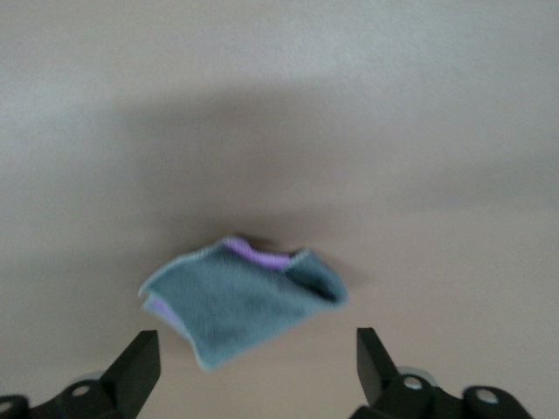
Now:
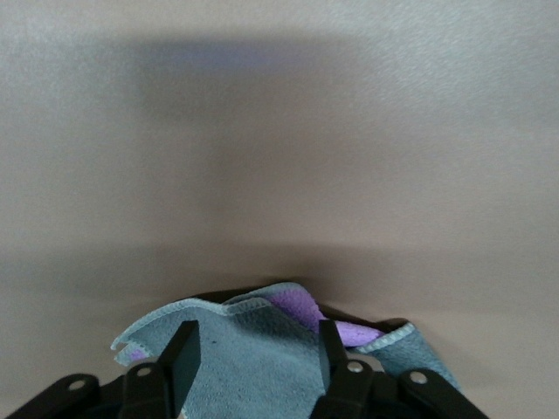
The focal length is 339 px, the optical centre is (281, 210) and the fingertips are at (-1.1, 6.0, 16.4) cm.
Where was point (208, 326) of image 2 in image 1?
[193, 272]
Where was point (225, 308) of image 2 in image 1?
[200, 255]
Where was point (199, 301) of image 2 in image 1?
[185, 256]
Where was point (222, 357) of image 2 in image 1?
[205, 292]
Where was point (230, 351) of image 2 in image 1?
[209, 284]
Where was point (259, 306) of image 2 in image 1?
[219, 250]
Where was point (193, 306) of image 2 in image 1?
[181, 261]
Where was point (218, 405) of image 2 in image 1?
[208, 325]
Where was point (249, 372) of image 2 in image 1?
[222, 298]
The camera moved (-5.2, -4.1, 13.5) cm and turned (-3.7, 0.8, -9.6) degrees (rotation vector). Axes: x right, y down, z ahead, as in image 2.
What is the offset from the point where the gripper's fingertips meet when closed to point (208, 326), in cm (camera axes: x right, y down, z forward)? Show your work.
Match in image 1: (193, 272)
Lens distortion: small
Without the rotation = (193, 272) rotated by (3.7, -0.8, 9.6) degrees = (181, 234)
Parallax in y = 234 − 326 = -92 px
Pixels from centre = 234 − 210 = 24 px
Depth = (focal length × move down − pixels from centre × move ahead) ÷ parallax = (339 × (-4.1) − 24 × 13.5) ÷ (-92) = (-1389.9 − 324) ÷ (-92) = -1713.9 ÷ (-92) = 18.6 cm
Right of the camera = (x − centre x) × depth ÷ focal length = (208 − 281) × 18.6 ÷ 339 = -4.0 cm
Down from the camera = (y − centre y) × depth ÷ focal length = (326 − 210) × 18.6 ÷ 339 = 6.4 cm
Offset = (right, down, depth) − fingertips = (-4.0, 6.4, 18.6) − (-1.1, 6.0, 16.4) = (-2.9, 0.4, 2.2) cm
Would the fingertips close on that exact spot? no
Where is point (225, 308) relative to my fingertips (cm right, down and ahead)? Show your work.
Match in image 1: (200, 255)
Lens distortion: small
Without the rotation = (200, 255) rotated by (3.7, -0.8, 9.6) degrees = (191, 219)
Parallax in y = 219 − 308 = -89 px
Pixels from centre = 219 − 210 = 9 px
Depth = (focal length × move down − pixels from centre × move ahead) ÷ parallax = (339 × (-4.1) − 9 × 13.5) ÷ (-89) = (-1389.9 − 121.5) ÷ (-89) = -1511.4 ÷ (-89) = 17.0 cm
Right of the camera = (x − centre x) × depth ÷ focal length = (225 − 281) × 17.0 ÷ 339 = -2.8 cm
Down from the camera = (y − centre y) × depth ÷ focal length = (308 − 210) × 17.0 ÷ 339 = 4.9 cm
Offset = (right, down, depth) − fingertips = (-2.8, 4.9, 17.0) − (-1.1, 6.0, 16.4) = (-1.7, -1.1, 0.6) cm
Would the fingertips close on that exact spot? maybe
